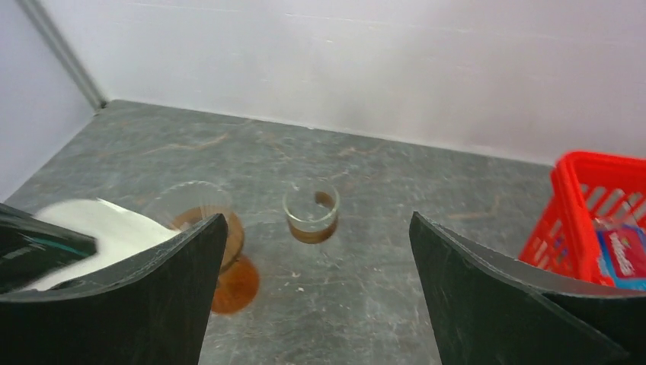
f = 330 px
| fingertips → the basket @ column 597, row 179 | 331 mm |
